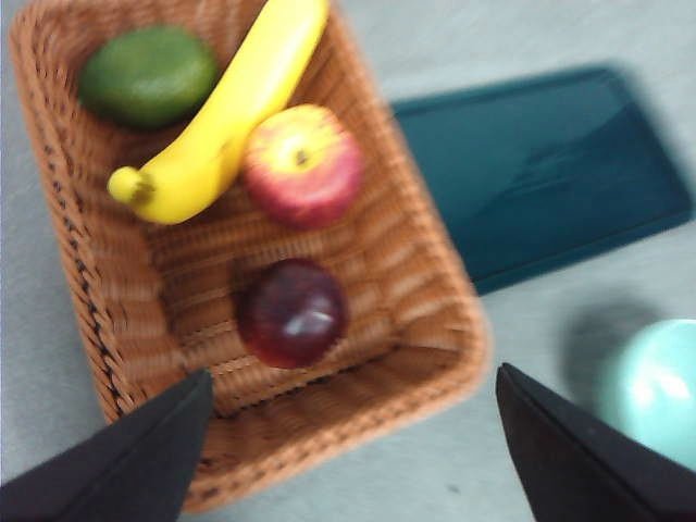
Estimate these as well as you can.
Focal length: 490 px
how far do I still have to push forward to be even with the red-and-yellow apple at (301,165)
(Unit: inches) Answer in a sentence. The forward distance from the fingertips along the tool axis to the red-and-yellow apple at (301,165) is 6.7 in.
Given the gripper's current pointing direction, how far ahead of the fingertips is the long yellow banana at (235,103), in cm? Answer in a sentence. Projected onto the approach axis, the distance from the fingertips to the long yellow banana at (235,103) comes to 20.6 cm.
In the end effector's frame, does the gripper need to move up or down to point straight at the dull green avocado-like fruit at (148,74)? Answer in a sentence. In the tool frame, the vertical direction toward the dull green avocado-like fruit at (148,74) is up.
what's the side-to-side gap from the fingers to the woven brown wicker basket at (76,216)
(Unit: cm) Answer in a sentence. Measured left/right from the fingertips, the woven brown wicker basket at (76,216) sits 14.2 cm to the left.
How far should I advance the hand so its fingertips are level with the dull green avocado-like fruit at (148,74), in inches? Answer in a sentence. Moving straight along its axis, the tool tip reaches the level of the dull green avocado-like fruit at (148,74) after 7.9 in.
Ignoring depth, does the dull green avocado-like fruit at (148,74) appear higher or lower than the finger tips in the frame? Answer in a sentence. The dull green avocado-like fruit at (148,74) is higher in the frame.
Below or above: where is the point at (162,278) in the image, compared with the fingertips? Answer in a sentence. In the image, the point at (162,278) is above the fingertips.
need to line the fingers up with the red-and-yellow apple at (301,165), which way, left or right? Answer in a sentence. For alignment with the red-and-yellow apple at (301,165), the direction of travel is left.
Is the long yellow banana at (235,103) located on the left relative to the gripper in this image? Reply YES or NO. YES
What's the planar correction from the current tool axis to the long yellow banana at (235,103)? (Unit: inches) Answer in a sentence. To line the gripper up with the long yellow banana at (235,103) in its own frame, it should move 2.9 in to the left and 2.2 in up.
